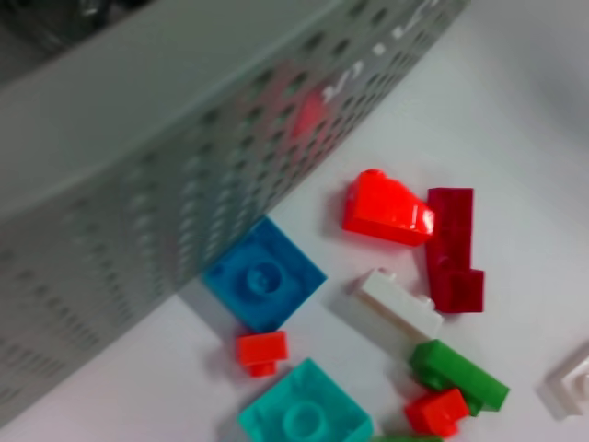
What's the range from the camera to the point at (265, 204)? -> 17.6 cm
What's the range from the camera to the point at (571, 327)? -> 22.4 cm
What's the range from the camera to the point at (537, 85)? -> 25.6 cm
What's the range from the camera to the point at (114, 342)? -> 18.7 cm
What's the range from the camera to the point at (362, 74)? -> 12.7 cm
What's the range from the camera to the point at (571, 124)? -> 25.3 cm
